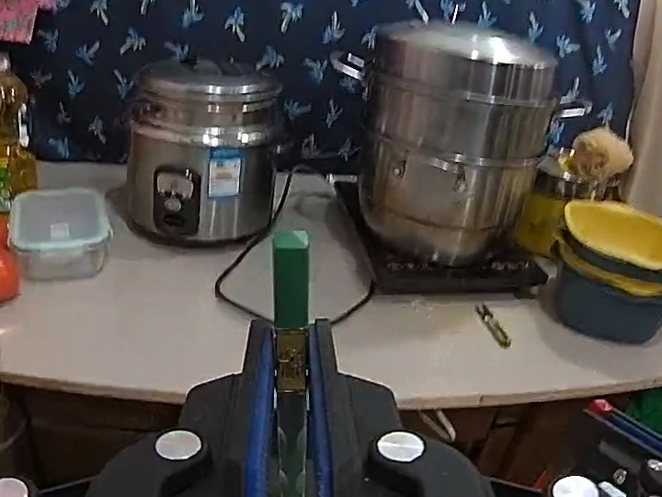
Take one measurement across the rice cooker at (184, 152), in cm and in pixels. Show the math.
Real size ≈ 22.0 cm
Endpoints: (129, 149), (274, 158)
Apparent size = √((274 − 129)² + (158 − 149)²) = 145 px
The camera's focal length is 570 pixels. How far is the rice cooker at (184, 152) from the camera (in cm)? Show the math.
Depth = focal length × real size ÷ apparent size = 570 × 22.0 ÷ 145 = 86.5 cm
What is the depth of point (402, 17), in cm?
101.8
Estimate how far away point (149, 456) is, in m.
0.074
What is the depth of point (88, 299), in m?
0.713
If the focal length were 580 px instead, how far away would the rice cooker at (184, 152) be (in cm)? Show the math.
Depth = focal length × real size ÷ apparent size = 580 × 22.0 ÷ 145 = 88.0 cm
